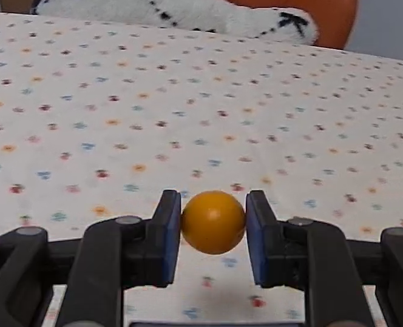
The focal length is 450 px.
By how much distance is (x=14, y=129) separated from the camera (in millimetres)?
296

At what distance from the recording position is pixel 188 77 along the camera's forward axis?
40.1 centimetres

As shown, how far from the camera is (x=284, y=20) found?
68.3cm

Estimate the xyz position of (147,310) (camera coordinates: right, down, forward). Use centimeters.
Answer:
(-2.7, 7.5, 22.0)

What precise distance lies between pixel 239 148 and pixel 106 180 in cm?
10.6

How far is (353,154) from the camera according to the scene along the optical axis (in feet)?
1.191

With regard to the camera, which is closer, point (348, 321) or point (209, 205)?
point (348, 321)

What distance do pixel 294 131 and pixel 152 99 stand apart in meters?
0.121

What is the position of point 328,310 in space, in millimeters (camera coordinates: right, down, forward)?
(21, 25, 71)

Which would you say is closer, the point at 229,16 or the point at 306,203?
the point at 306,203

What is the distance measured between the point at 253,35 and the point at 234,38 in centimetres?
21.4

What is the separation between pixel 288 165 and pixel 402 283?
25.6 centimetres

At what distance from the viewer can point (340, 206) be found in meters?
0.311

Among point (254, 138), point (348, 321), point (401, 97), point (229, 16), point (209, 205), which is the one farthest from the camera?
point (229, 16)

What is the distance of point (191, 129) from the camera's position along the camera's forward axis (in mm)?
343

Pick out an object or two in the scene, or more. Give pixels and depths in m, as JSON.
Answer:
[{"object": "small round orange fruit", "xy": [213, 221], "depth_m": 0.143}, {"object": "flower-print tablecloth", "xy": [99, 114], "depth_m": 0.332}, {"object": "white cushion", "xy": [172, 5], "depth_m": 0.689}]

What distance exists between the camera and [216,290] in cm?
23.9

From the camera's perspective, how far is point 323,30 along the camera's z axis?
0.690 meters
